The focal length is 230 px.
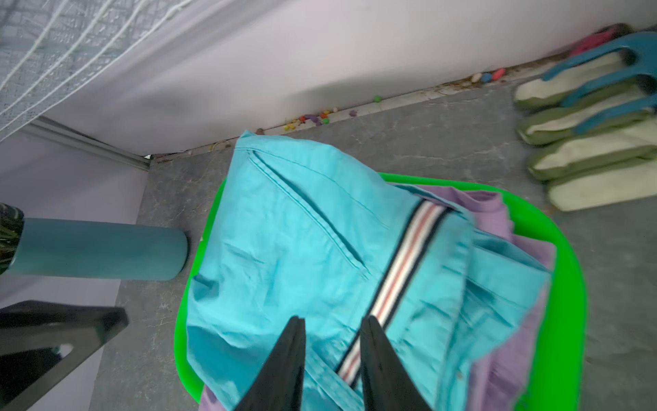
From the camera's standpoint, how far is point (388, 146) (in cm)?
32.1

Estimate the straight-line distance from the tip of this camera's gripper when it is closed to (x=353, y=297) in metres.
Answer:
0.081

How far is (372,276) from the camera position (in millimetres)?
161

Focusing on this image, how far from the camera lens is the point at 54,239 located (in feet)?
1.064

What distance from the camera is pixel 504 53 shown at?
26.3 centimetres

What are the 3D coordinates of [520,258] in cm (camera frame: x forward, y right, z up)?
(14.8, 12.5, -3.4)

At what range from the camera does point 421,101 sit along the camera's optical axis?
31.5cm

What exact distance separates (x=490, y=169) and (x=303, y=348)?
27.0 cm

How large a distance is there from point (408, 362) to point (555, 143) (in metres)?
0.240

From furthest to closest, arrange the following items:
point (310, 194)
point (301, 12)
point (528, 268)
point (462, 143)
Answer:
point (462, 143) → point (301, 12) → point (310, 194) → point (528, 268)

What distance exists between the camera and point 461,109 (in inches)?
11.33

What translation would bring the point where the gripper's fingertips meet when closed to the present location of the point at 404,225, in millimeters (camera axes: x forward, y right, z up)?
(57, 50, 36)

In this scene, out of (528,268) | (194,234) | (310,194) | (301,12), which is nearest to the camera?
(528,268)

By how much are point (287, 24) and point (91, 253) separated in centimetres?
42.1

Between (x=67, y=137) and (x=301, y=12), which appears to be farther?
(x=67, y=137)

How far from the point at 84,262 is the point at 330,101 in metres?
0.436

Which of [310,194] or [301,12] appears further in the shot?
[301,12]

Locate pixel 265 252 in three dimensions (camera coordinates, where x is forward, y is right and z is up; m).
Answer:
(0.208, -0.056, -0.042)

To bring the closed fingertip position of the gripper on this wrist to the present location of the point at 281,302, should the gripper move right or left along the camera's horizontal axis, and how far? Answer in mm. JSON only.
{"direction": "left", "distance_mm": 42}

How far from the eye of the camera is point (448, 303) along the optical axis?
14.4cm

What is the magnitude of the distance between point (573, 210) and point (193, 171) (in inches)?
24.73

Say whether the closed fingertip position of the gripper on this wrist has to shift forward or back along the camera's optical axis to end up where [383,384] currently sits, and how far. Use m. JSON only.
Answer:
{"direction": "back", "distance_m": 0.030}

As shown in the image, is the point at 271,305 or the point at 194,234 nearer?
the point at 271,305

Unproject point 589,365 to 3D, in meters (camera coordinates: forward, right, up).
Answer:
(0.192, 0.219, -0.127)

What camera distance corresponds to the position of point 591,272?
204 mm

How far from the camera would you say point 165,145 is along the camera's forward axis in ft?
1.833

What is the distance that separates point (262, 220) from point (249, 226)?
0.014 metres
